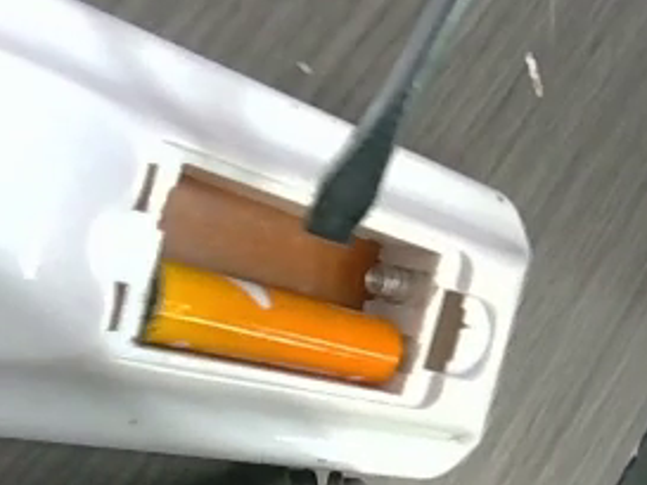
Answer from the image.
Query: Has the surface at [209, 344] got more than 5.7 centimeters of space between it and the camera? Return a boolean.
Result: true
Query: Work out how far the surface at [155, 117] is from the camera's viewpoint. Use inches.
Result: Approximately 4.1 inches.
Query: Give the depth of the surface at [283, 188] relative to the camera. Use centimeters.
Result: The surface at [283, 188] sits about 11.7 centimeters away.
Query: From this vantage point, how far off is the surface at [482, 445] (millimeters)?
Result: Estimated at 182 millimeters.
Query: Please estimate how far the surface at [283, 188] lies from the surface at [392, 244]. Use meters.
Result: It comes to 0.027 meters.
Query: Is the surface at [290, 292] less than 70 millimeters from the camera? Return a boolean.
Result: false
